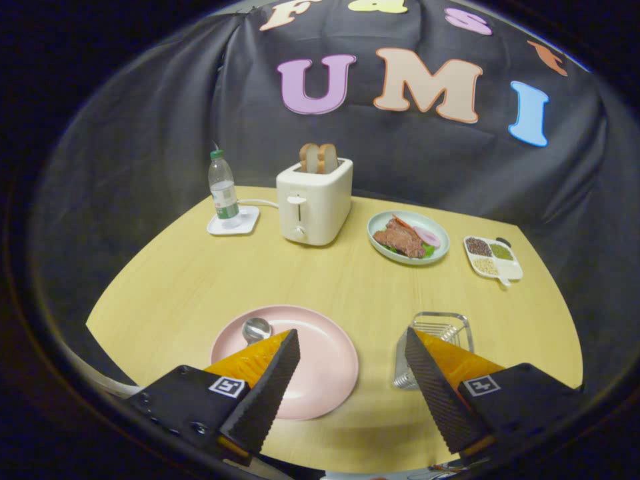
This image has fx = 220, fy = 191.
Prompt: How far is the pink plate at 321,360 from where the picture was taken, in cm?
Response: 26.2 cm or so.

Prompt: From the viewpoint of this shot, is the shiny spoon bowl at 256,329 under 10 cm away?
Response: no

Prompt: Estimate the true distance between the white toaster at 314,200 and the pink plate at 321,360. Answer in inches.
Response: Somewhere around 12.5 in.

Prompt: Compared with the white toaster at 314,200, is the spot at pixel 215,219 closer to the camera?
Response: no

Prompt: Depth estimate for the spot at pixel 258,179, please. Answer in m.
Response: Roughly 0.897 m.

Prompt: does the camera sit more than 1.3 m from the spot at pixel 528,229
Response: no

